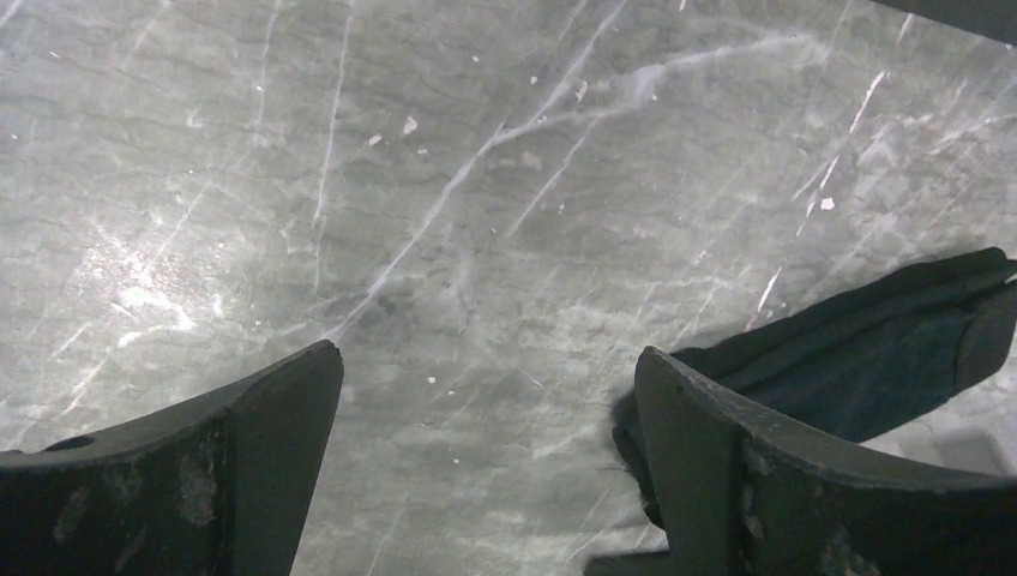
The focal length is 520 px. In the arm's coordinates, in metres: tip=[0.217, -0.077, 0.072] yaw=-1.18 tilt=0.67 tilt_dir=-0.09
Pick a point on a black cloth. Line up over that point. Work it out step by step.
Black cloth: pixel (856, 365)
Where the gripper would land: (437, 288)
Error right in the image ≈ 0.220 m
Error up in the image ≈ -0.056 m
Image right, in the arm's axes = (cos(yaw), sin(yaw)) = (cos(-1.18), sin(-1.18)) = (0.381, -0.925)
Image up, in the arm's axes = (-sin(yaw), cos(yaw)) = (0.925, 0.381)
Move = error right × image right + error up × image up = 0.220 × (0.381, -0.925) + (-0.056) × (0.925, 0.381) = (0.032, -0.225) m
New position = tip + move = (0.217, -0.077) + (0.032, -0.225) = (0.249, -0.302) m
Length of the move = √(0.032² + (-0.225)²) = 0.227 m
Lined up before moving (within 0.02 m)? 0.227 ≥ 0.02, so no
